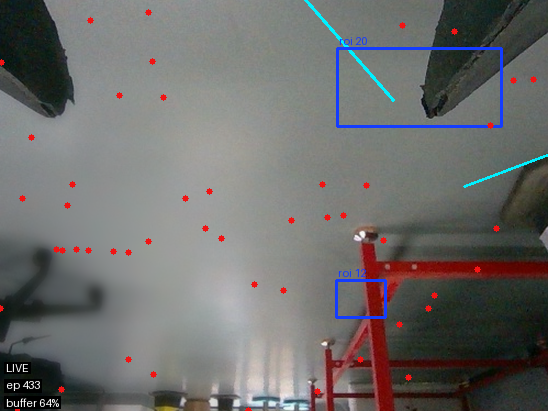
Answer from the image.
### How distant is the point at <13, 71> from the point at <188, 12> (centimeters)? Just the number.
73.0

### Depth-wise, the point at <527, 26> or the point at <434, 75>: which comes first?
point at <527, 26>

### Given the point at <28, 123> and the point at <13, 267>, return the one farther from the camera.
point at <13, 267>

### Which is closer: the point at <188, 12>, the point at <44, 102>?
point at <44, 102>

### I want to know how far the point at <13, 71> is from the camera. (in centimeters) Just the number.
8.2

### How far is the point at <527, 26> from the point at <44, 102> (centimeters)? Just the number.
9.1

